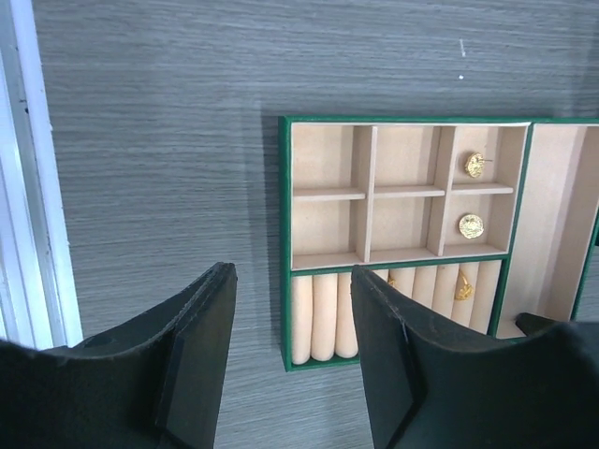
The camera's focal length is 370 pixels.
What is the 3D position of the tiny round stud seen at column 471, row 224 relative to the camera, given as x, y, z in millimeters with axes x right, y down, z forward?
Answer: (117, -1, 251)
